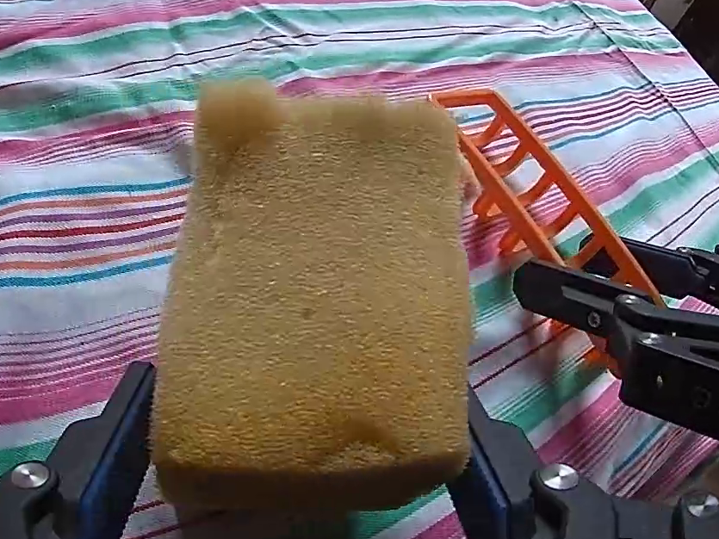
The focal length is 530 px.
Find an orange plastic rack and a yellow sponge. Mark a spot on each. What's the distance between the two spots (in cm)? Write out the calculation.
Orange plastic rack: at (498, 198), depth ~ 19.0 cm
Yellow sponge: at (315, 322), depth ~ 8.6 cm
Offset in the image plane ~ 7.9 cm
Depth offset = 19.0 - 8.6 = 10.4 cm
Distance = sqrt(offset in the image plane**2 + depth offset**2) = sqrt(7.9**2 + 10.4**2) = 13.1 cm
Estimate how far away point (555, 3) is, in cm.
38.7
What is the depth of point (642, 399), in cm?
10.8
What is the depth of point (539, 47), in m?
0.327
